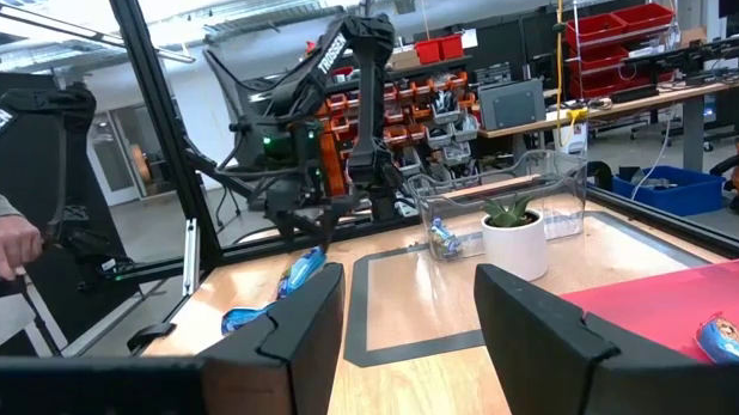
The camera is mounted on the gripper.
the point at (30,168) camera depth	2.42 metres
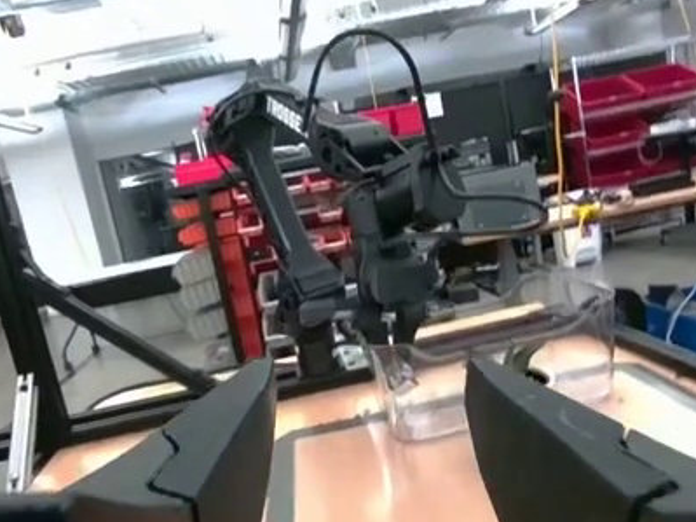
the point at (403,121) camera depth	2.36 metres
